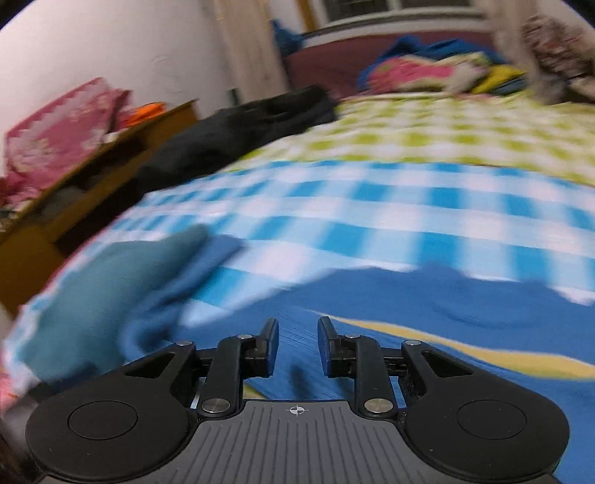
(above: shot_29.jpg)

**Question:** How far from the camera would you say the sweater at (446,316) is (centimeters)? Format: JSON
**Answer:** {"value_cm": 18.7}

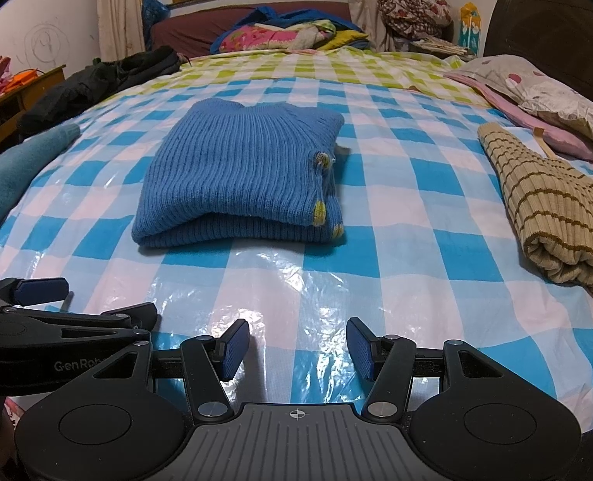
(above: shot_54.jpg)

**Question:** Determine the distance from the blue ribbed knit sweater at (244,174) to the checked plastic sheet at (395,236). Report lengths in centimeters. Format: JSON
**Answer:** {"value_cm": 13.2}

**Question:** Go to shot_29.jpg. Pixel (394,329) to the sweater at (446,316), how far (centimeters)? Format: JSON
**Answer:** {"value_cm": 4.4}

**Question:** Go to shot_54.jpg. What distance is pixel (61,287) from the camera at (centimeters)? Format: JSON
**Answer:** {"value_cm": 17.4}

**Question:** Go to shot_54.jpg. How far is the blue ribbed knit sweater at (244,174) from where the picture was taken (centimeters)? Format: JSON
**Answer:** {"value_cm": 21.4}

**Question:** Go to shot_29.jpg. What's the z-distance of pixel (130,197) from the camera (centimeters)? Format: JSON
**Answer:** {"value_cm": 100.2}

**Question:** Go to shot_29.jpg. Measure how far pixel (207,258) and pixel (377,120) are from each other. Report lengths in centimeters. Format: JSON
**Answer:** {"value_cm": 58.3}

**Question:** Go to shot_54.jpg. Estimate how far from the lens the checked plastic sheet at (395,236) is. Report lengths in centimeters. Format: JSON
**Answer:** {"value_cm": 22.7}

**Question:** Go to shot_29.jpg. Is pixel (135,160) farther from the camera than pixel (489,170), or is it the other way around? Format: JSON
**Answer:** {"value": "pixel (135,160)"}

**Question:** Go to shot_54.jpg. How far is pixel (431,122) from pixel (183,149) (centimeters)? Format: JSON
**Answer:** {"value_cm": 39.9}

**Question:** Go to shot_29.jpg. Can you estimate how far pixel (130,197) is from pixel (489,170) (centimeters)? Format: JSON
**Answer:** {"value_cm": 123.9}

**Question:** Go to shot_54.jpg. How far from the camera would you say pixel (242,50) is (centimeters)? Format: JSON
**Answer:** {"value_cm": 143.5}

